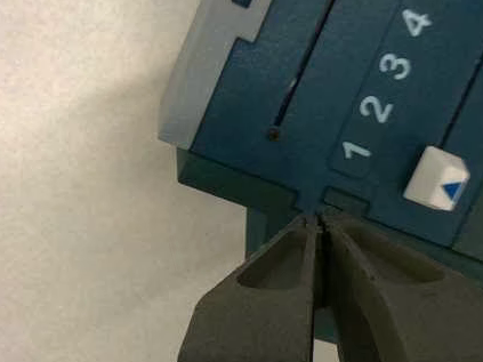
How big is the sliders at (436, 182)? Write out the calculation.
True size ≈ 2.0 cm
Endpoints: (425, 207), (451, 153)
Size in the image = sqrt((451 - 425)^2 + (207 - 153)^2) = 60 px
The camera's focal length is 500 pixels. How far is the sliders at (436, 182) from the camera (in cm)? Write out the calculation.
Distance from the camera = focal length * true size / size in the image = 500 * 2.0 / 60 = 16.7 cm
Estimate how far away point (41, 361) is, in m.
0.244
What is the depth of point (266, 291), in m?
0.086
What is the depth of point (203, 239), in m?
0.250
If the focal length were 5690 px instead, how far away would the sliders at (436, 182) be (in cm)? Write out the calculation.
Distance from the camera = focal length * true size / size in the image = 5690 * 2.0 / 60 = 189.7 cm
